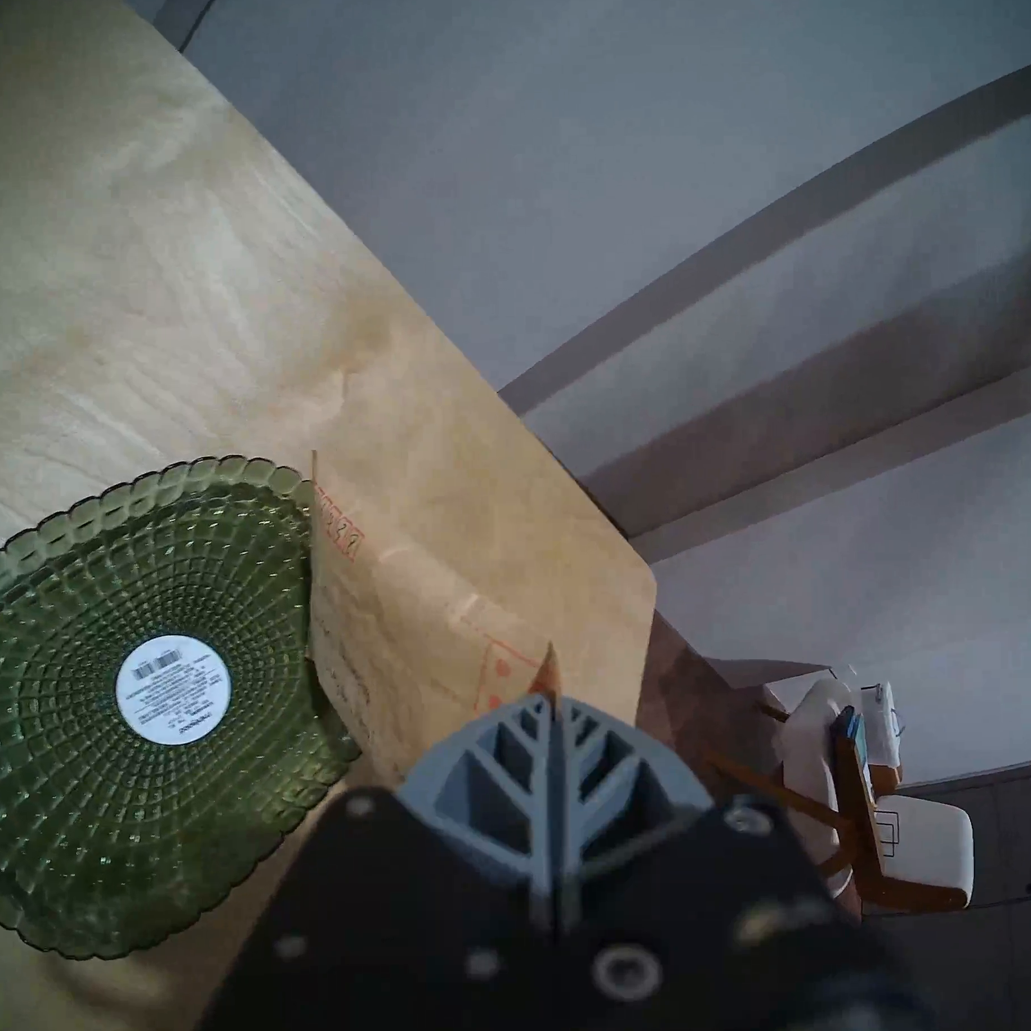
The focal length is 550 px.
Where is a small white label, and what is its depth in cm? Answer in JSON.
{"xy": [173, 683], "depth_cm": 21.1}
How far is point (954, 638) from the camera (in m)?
1.811
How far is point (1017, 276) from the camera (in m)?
1.155
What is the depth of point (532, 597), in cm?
40.5
